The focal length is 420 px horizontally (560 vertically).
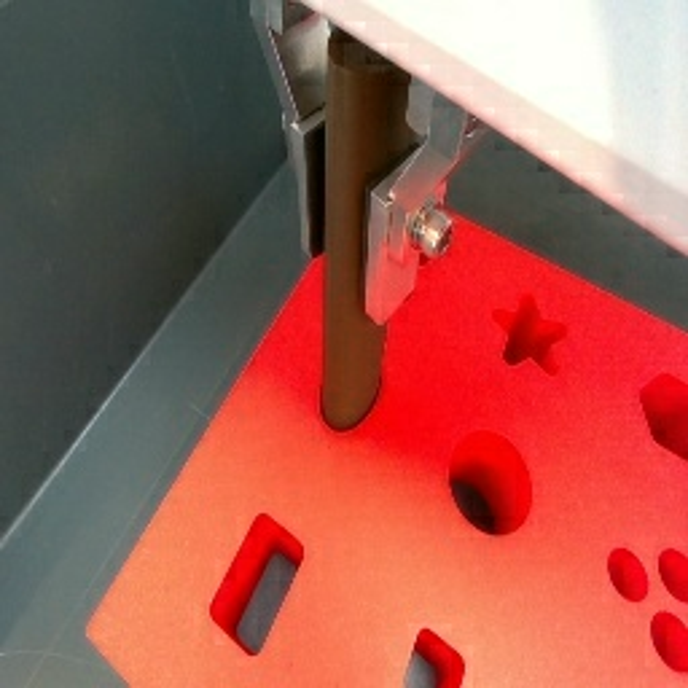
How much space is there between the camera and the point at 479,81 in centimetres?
7.0

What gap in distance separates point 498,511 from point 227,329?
7.06 inches

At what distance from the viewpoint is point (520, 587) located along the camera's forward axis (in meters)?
0.162

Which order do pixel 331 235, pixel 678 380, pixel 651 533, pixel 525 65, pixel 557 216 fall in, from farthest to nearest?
pixel 557 216, pixel 678 380, pixel 651 533, pixel 331 235, pixel 525 65

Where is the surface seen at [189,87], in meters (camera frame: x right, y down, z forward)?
(-0.091, -0.119, 0.257)

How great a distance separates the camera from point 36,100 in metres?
0.194

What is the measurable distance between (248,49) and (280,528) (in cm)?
24.1

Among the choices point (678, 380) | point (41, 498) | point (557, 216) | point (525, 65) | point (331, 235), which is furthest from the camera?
point (557, 216)

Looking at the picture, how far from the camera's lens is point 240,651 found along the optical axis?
0.153m

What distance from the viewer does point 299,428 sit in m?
0.190

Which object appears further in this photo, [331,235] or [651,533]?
[651,533]

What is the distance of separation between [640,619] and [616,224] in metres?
0.185

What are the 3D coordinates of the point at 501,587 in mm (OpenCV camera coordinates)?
(64, 71, 162)

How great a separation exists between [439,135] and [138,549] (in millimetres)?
159

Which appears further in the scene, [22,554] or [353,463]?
[22,554]

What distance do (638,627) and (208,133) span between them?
0.295 meters

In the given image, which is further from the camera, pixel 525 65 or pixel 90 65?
pixel 90 65

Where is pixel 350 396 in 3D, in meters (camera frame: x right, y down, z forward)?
(0.006, 0.017, 0.183)

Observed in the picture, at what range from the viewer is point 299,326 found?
214mm

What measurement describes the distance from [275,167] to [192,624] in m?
0.255

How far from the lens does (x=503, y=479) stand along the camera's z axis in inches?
7.80

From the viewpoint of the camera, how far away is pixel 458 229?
0.242 meters

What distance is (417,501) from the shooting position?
6.94 inches
